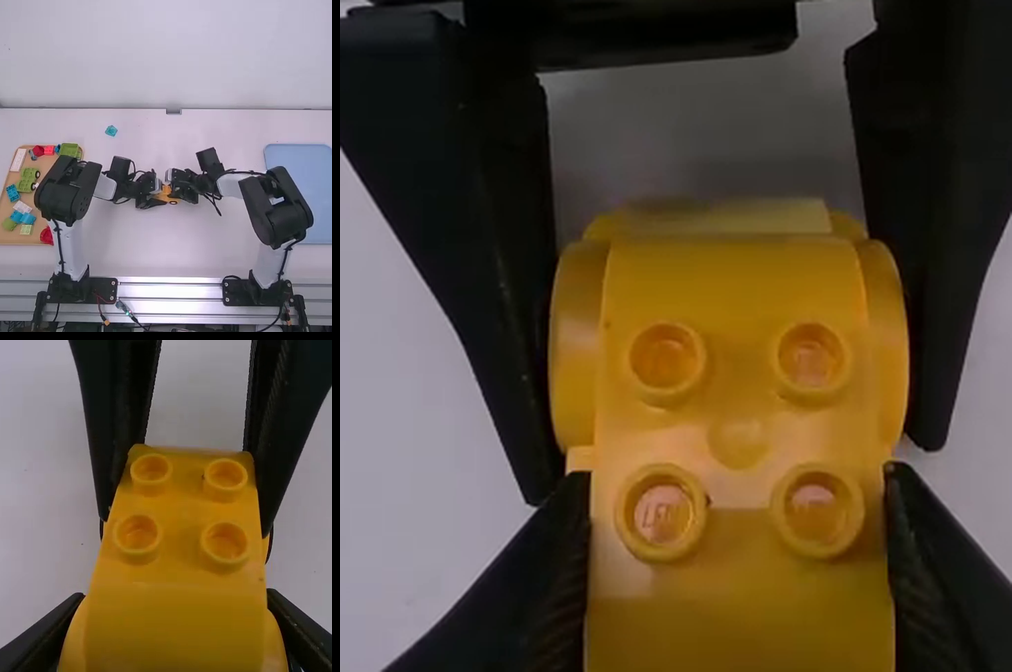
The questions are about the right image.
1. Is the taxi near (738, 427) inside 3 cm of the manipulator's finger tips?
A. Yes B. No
A
